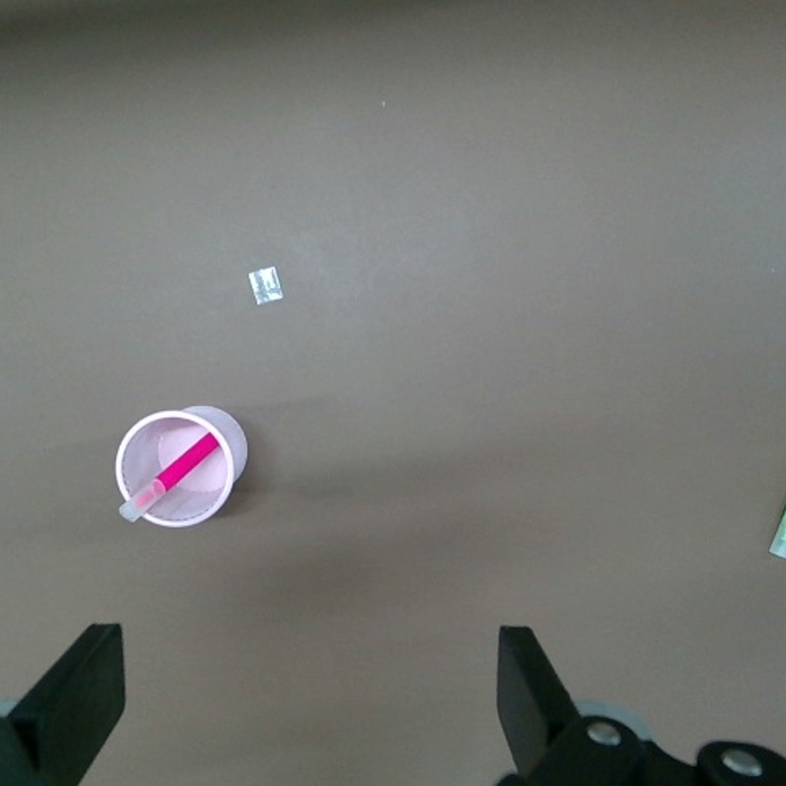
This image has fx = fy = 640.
<question>side-to-side offset of the pink marker from fingertips</question>
<answer>left 5.0 inches</answer>
<question>So how far away from us is the pink marker in this picture?</question>
<answer>20.7 inches</answer>
